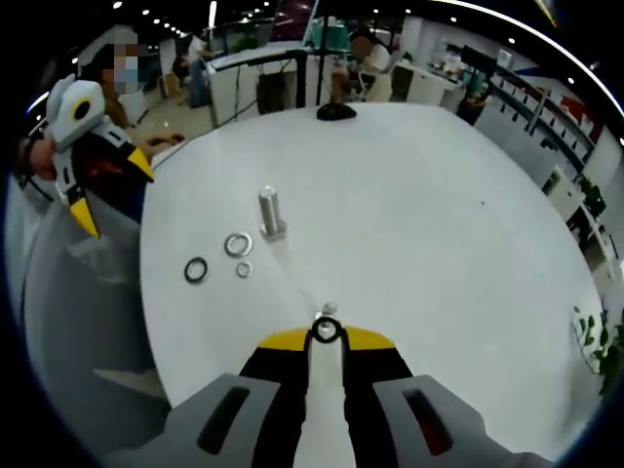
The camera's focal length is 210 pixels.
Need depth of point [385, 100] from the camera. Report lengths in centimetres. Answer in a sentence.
In this image, the depth of point [385, 100] is roughly 173.3 cm.
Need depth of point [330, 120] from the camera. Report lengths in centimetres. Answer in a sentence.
In this image, the depth of point [330, 120] is roughly 45.2 cm.
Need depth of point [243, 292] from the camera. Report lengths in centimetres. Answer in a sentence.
In this image, the depth of point [243, 292] is roughly 20.7 cm.
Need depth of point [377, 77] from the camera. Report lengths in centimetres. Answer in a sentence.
In this image, the depth of point [377, 77] is roughly 149.0 cm.
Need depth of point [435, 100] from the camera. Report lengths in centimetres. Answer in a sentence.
In this image, the depth of point [435, 100] is roughly 209.0 cm.
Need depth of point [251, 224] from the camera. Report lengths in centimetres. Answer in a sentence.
In this image, the depth of point [251, 224] is roughly 25.9 cm.
